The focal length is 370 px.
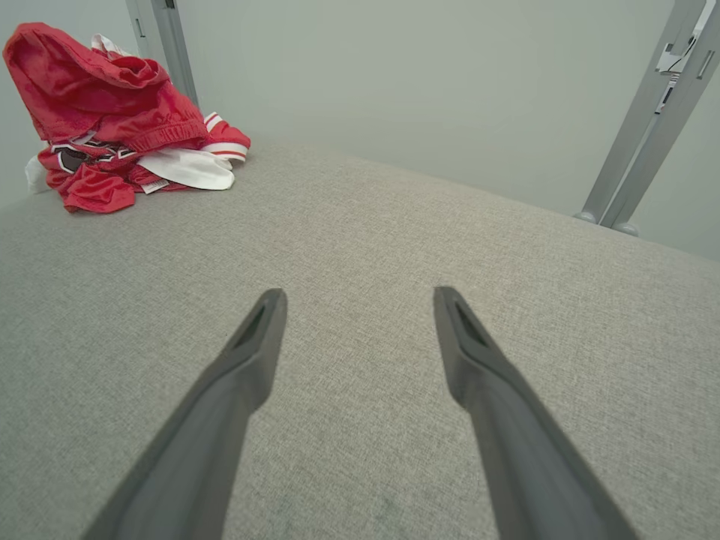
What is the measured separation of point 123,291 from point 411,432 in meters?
0.234

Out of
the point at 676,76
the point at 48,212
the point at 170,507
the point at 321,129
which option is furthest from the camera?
the point at 321,129

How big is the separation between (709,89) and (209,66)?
97.9 cm

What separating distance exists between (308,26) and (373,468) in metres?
0.797

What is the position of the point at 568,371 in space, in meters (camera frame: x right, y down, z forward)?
(0.128, 0.063, 0.230)

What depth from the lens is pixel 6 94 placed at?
591 mm

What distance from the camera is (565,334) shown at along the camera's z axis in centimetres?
25.2

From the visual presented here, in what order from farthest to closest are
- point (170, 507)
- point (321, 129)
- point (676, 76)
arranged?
point (321, 129) > point (676, 76) > point (170, 507)

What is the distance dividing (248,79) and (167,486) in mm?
968

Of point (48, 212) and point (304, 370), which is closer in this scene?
point (304, 370)

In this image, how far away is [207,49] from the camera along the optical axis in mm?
868

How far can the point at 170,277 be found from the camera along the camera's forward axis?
0.934 feet

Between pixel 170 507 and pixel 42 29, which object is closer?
pixel 170 507

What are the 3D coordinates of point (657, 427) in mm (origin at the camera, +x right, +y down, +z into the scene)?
(166, 88, 205)

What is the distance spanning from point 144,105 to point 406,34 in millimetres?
486

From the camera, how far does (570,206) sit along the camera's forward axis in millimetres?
665

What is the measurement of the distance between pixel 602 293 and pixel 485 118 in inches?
18.22

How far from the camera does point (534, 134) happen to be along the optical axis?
0.628 m

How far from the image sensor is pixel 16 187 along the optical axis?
64.8cm

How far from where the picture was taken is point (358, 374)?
224 mm

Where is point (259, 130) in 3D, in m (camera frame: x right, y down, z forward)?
(-0.256, -0.357, 0.926)

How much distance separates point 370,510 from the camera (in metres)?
0.174

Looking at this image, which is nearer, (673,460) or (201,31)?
(673,460)
